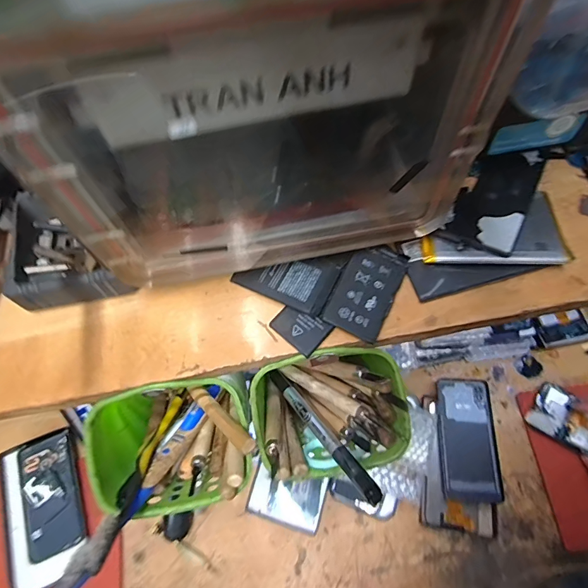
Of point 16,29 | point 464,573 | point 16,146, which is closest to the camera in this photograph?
point 16,29

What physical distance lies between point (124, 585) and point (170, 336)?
0.459m

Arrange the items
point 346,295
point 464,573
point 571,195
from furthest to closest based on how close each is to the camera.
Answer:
point 464,573
point 571,195
point 346,295

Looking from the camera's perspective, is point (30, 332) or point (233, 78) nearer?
point (233, 78)

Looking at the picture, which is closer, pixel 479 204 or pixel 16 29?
pixel 16 29

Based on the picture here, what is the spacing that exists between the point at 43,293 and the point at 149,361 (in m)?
0.080

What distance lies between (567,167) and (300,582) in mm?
555

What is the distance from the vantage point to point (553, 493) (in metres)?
0.548

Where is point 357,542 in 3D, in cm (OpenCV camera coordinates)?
(8.3, 32.4, 54.2)

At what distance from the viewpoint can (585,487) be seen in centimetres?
53.6

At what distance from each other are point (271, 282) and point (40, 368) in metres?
0.158

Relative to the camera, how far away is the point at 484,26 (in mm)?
156

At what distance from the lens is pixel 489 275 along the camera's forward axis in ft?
0.880

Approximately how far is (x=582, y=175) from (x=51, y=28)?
0.342 m

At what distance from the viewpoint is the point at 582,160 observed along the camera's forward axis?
30.0 cm

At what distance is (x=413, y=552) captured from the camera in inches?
20.84

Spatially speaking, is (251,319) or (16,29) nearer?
(16,29)

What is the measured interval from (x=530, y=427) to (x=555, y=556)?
153 mm

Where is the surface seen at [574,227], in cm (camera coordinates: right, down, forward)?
(19.7, -4.7, 28.2)

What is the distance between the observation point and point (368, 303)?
26.2cm

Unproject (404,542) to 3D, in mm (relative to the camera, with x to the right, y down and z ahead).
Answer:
(143, 321, 536)

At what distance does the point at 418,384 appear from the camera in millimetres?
625

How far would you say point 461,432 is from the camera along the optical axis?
0.577m
